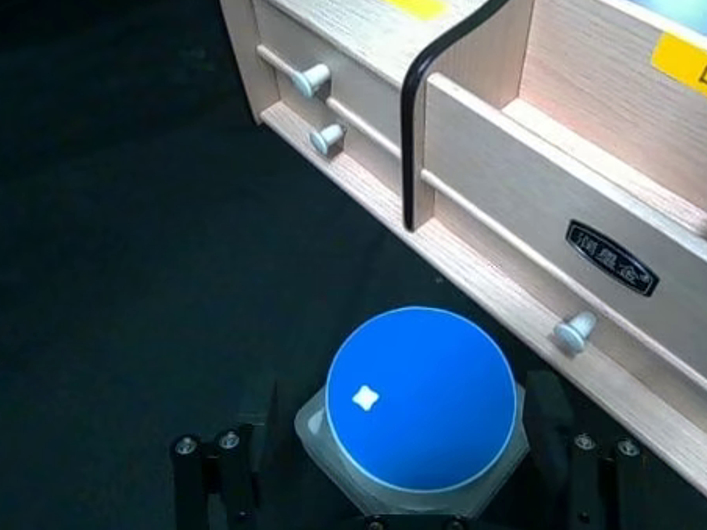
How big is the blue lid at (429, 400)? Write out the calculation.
True span ~ 5.3 cm
Endpoints: (327, 389), (517, 410)
Apparent span = sqrt((517 - 327)**2 + (410 - 389)**2) = 191 px
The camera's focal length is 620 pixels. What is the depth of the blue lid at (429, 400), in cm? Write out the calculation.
Distance = focal length * true span / apparent span = 620 * 5.3 / 191 = 17.2 cm
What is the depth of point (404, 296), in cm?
25.5
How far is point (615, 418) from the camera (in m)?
0.216
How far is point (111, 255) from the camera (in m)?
0.275
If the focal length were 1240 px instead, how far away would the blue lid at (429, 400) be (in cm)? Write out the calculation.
Distance = focal length * true span / apparent span = 1240 * 5.3 / 191 = 34.4 cm
